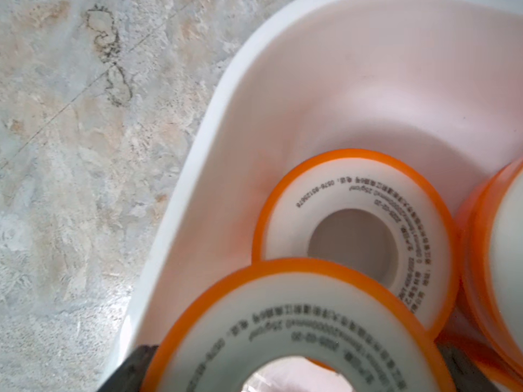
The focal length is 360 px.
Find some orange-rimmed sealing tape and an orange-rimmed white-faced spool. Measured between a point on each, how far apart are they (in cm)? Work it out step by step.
Orange-rimmed sealing tape: pixel (479, 235), depth ≈ 10.1 cm
Orange-rimmed white-faced spool: pixel (356, 187), depth ≈ 11.7 cm
Gap in the image plane ≈ 3.3 cm
Depth gap = 11.7 − 10.1 = 1.6 cm
Total distance = √(gap in the image plane² + depth gap²) = √(3.3² + 1.6²) = 3.7 cm
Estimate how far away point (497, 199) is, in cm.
9.9
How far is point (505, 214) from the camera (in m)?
0.095
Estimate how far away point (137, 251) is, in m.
0.172
